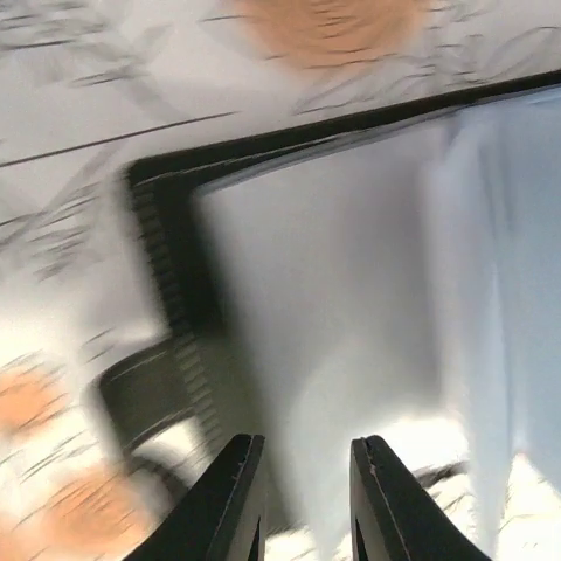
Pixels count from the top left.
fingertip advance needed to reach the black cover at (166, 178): 3.4 cm
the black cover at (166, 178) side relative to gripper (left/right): left
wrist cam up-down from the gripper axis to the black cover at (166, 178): 4.5 cm up
